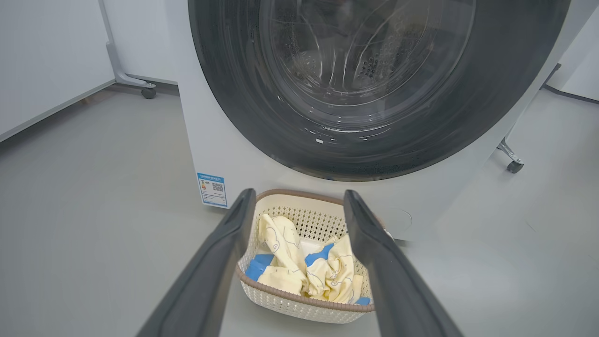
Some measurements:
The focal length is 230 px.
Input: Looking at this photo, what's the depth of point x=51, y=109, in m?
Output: 0.772
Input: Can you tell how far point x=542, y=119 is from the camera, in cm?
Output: 154.8
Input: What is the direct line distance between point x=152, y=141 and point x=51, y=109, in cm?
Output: 36.6
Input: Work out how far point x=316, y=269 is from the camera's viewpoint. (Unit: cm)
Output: 43.2
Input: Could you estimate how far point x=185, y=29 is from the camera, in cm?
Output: 34.7
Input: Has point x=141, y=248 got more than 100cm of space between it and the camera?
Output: no
